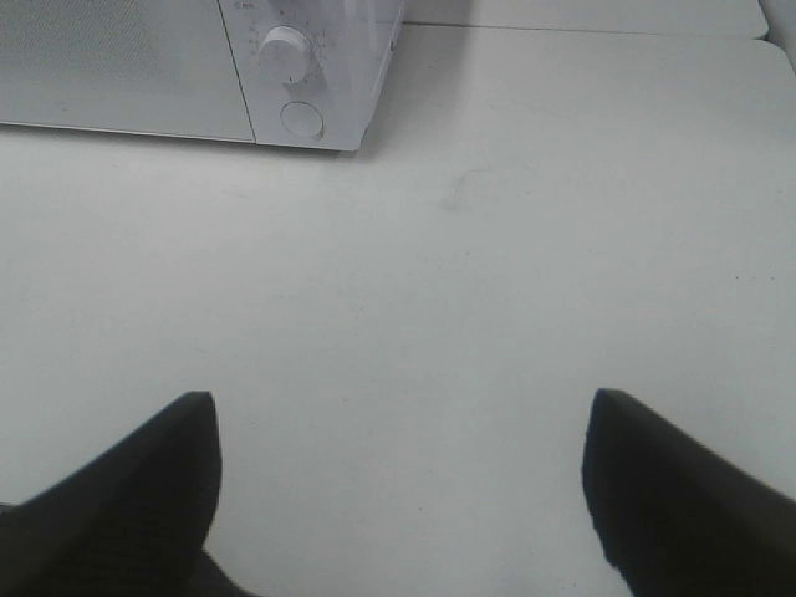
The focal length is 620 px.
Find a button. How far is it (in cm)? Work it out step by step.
Pixel: (302, 118)
Edges: (281, 115), (323, 123)
Apparent size = √((323 − 281)² + (123 − 115)²) = 43 px
Actual size ≈ 3.6 cm
Distance = focal length × actual size ÷ apparent size = 620 × 3.6 ÷ 43 = 51.9 cm
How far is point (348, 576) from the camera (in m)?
0.328
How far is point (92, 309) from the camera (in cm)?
45.1
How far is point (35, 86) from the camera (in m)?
0.530
